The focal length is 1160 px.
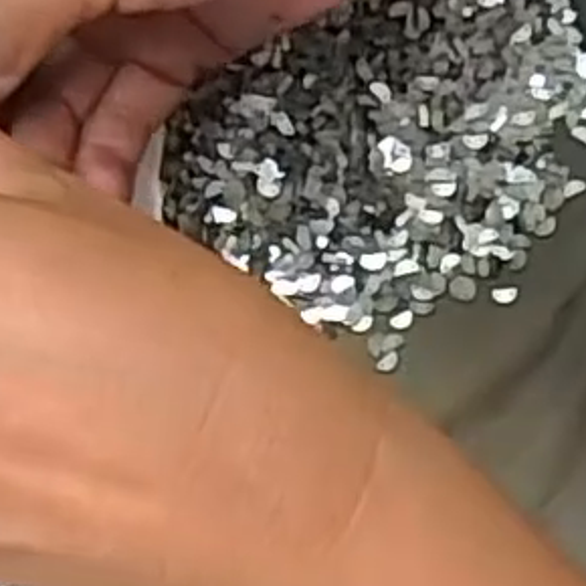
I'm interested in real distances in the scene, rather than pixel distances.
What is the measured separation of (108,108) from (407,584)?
0.453 ft

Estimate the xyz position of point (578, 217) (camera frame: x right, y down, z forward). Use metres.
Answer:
(0.078, -0.020, 0.317)

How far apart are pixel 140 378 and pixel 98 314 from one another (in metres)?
0.011

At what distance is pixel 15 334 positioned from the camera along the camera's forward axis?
168 mm

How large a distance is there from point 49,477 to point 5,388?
1.6 cm

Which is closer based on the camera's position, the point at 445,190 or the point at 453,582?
the point at 453,582

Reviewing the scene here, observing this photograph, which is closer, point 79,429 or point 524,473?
point 79,429

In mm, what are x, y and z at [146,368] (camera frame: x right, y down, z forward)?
(-22, 11, 173)

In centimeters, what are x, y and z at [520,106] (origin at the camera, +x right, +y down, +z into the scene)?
(6.2, -5.1, 32.1)

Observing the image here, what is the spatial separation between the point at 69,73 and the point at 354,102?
0.081m

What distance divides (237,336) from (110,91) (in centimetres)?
10.8

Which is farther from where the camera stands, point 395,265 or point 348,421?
point 395,265

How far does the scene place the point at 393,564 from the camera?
17.6 cm

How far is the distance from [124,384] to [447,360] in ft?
0.497

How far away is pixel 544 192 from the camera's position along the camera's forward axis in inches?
12.54

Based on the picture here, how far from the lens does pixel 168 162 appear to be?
315 millimetres

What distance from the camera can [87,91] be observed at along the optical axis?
0.870 ft

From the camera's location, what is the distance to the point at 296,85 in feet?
1.012

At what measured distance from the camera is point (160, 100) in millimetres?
270

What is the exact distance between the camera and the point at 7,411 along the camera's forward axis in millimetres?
169

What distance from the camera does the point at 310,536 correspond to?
0.578ft
